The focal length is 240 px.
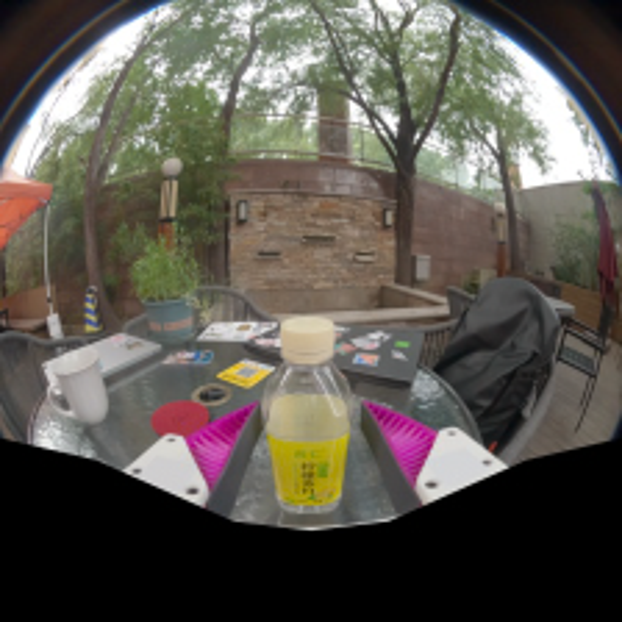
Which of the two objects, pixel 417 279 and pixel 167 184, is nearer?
pixel 167 184

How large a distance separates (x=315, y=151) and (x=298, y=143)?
29.9 centimetres

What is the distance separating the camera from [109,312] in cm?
244.4

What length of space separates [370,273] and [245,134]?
9.793 ft

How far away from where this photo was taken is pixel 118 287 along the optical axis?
264.3 centimetres

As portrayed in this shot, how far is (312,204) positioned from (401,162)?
1.675 meters

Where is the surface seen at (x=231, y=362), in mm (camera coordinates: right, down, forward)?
(-163, 107, 465)

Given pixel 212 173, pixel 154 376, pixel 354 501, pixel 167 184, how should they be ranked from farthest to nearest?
pixel 212 173, pixel 167 184, pixel 154 376, pixel 354 501

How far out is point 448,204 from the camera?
12.282 ft

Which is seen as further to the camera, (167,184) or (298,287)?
(298,287)

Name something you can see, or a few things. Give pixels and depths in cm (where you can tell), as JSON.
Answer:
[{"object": "black jacket", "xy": [501, 348], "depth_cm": 40.4}, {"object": "clear plastic bottle", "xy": [309, 440]}, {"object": "red round coaster", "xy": [181, 420], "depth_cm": 26.4}, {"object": "white cup-like vessel", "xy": [84, 387]}, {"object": "brick wall", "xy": [320, 237], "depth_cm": 340.6}, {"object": "yellow packet", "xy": [245, 373], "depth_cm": 42.3}]

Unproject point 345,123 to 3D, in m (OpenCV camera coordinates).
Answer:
(0.557, -3.127, 3.145)

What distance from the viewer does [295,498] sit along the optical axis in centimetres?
13.7

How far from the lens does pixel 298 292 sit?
3434 mm

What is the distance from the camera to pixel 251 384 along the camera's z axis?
384 millimetres

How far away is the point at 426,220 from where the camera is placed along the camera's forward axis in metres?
3.710

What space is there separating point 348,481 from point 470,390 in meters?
0.389

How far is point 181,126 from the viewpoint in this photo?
2.021 m
